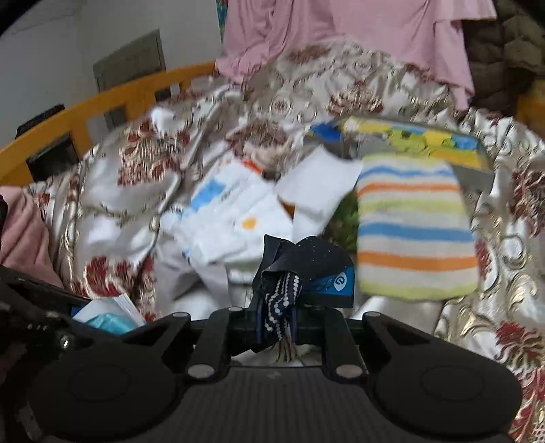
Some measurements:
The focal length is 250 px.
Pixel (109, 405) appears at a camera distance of 0.04 metres.
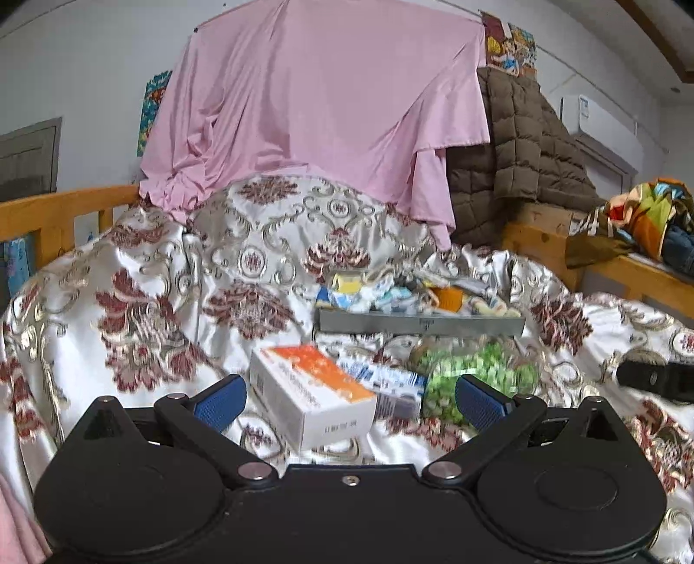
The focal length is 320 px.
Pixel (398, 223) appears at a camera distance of 0.85 metres.
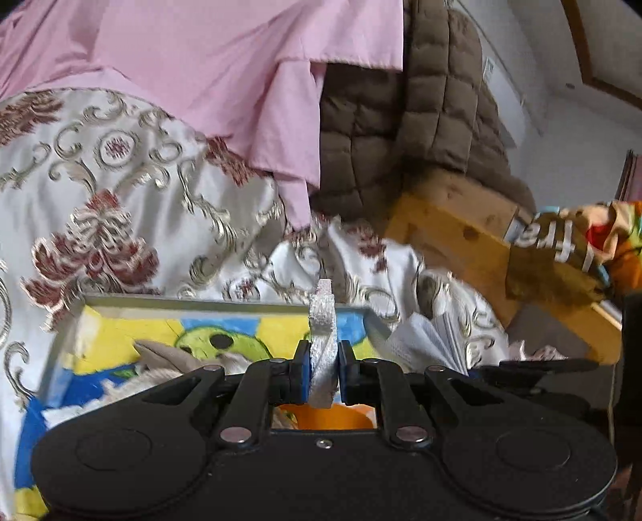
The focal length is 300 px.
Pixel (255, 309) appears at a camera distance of 0.34 metres.
